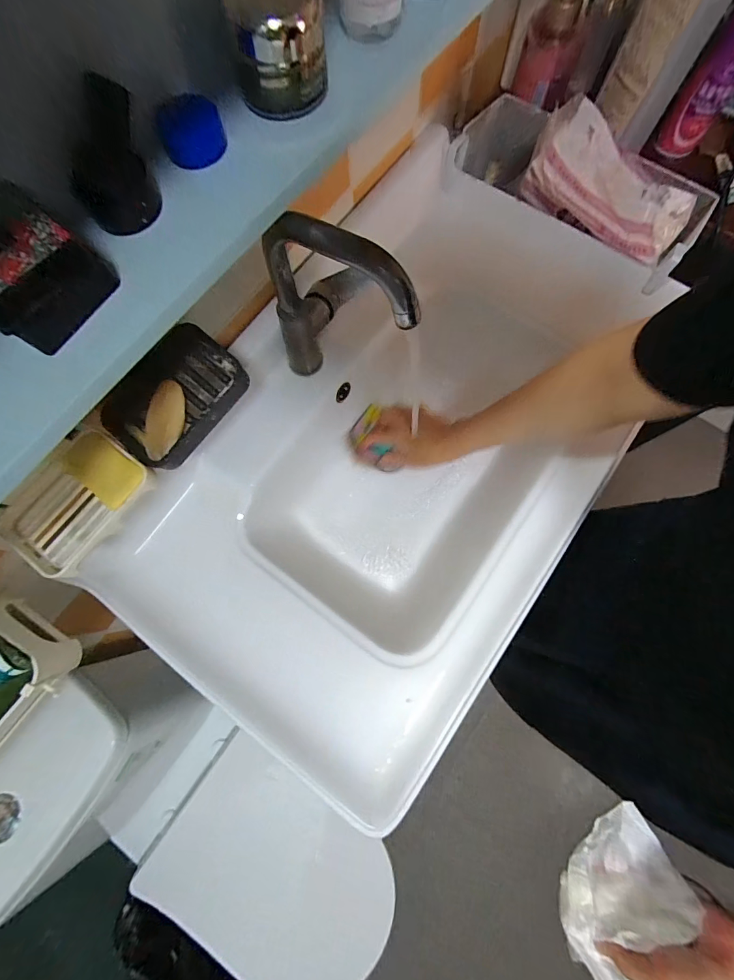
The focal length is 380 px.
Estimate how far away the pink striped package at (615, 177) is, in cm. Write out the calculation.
Edges: (537, 139), (688, 221)
Actual size ≈ 25.2 cm
Size in the image = √((688 − 537)² + (221 − 139)²) = 172 px
Depth = focal length × actual size ÷ size in the image = 380 × 25.2 ÷ 172 = 55.7 cm
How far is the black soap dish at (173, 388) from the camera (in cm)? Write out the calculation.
Edges: (221, 345), (125, 452)
Actual size ≈ 15.1 cm
Size in the image = √((221 − 125)² + (452 − 345)²) = 144 px
Depth = focal length × actual size ÷ size in the image = 380 × 15.1 ÷ 144 = 39.8 cm
